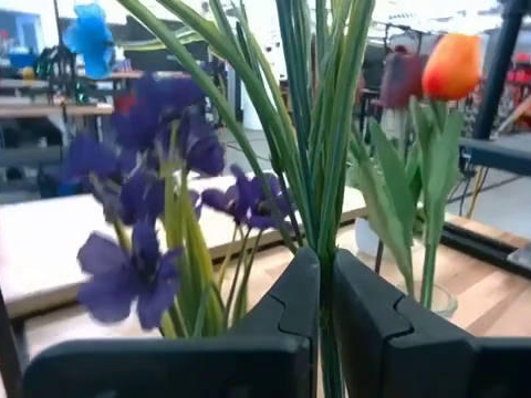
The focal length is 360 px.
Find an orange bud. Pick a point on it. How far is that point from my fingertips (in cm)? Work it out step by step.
Where the fingertips would meet: at (325, 265), depth ≈ 11.0 cm
Orange bud: at (451, 70), depth ≈ 23.4 cm
Ahead = object depth − fingertip depth = 23.4 − 11.0 = 12.4 cm
Right of the fingertips ≈ 9.5 cm
Down from the fingertips ≈ -10.6 cm
Total distance = √(ahead² + right² + down²) = √(12.4² + 9.5² + (-10.6)²) = 18.9 cm
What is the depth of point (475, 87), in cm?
24.0
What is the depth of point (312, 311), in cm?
6.7
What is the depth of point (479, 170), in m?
1.041
